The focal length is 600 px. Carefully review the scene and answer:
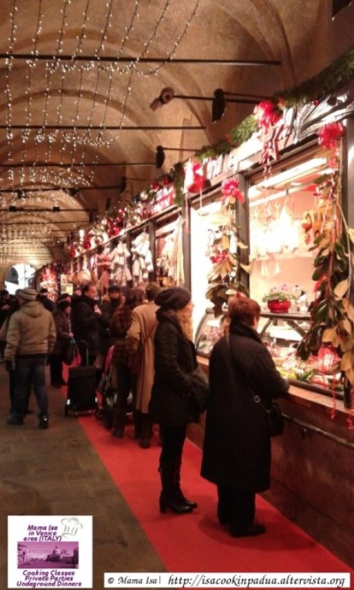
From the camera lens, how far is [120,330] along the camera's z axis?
6.70m

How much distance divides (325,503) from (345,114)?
2502 millimetres

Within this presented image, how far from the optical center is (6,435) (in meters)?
6.96

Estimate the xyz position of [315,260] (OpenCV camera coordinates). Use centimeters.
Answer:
(92, -23, 404)

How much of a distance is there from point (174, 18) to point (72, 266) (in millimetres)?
14575

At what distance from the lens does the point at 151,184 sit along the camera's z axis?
9.20 m

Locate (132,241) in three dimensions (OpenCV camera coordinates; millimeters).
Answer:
(-833, -1014, 11367)

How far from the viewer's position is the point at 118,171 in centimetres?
1578

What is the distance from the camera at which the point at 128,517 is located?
4.38m

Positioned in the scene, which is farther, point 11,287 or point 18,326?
point 11,287

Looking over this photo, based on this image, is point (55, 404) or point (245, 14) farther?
point (55, 404)

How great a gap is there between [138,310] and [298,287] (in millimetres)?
1609

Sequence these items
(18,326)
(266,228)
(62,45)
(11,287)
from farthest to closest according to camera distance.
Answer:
(11,287) → (62,45) → (18,326) → (266,228)

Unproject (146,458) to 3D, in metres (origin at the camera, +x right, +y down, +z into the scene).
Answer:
(-0.30, 1.60, 5.91)

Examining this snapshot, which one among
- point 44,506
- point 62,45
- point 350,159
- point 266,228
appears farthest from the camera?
point 62,45

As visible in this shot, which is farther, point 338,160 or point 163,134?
point 163,134

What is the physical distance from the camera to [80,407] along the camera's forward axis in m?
7.88

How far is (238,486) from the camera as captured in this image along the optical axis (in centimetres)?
386

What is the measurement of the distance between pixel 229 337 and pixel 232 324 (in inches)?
3.7

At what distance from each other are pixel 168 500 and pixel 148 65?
297 inches

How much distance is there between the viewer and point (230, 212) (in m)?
5.82

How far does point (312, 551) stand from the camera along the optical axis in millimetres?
3812

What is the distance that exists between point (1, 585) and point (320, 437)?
2133 mm
